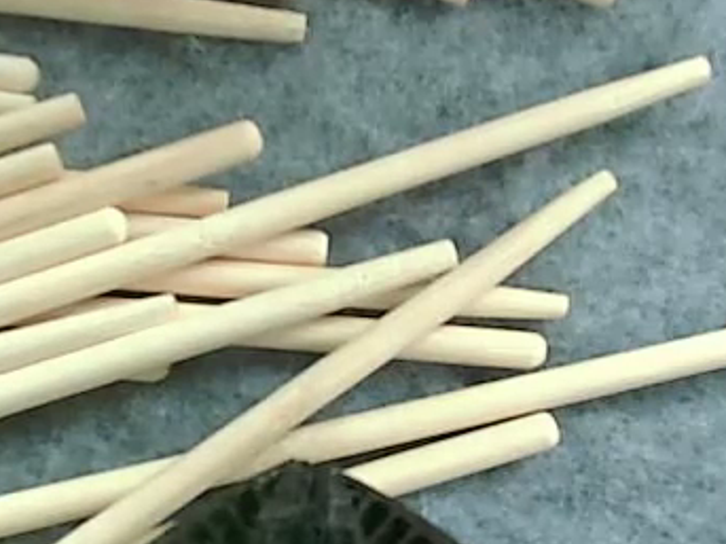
Input: For this image, determine the depth of the spot at pixel (314, 212).
Output: 14.0 cm
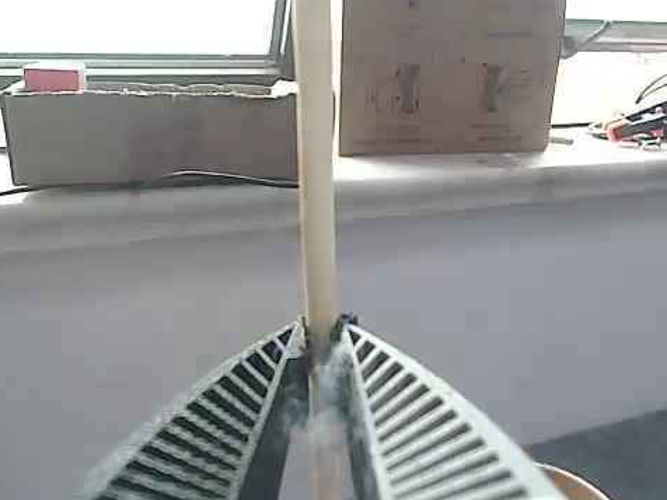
Input: For this image, determine the depth of the spot at pixel (352, 94).
Output: 47.3 cm
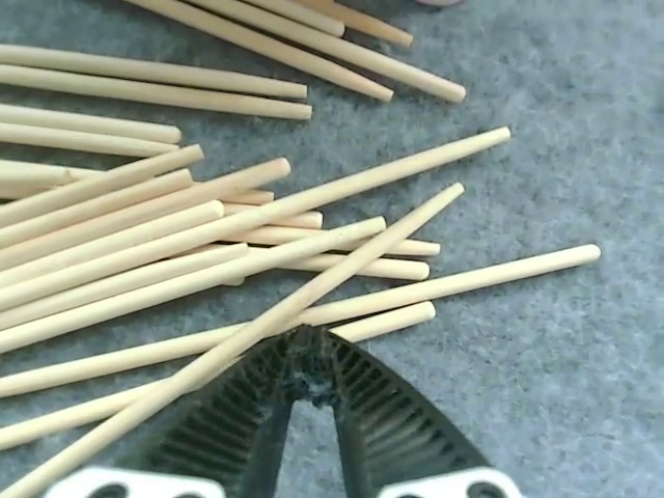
Input: For this image, determine the depth of the spot at pixel (540, 433).
Output: 14.2 cm
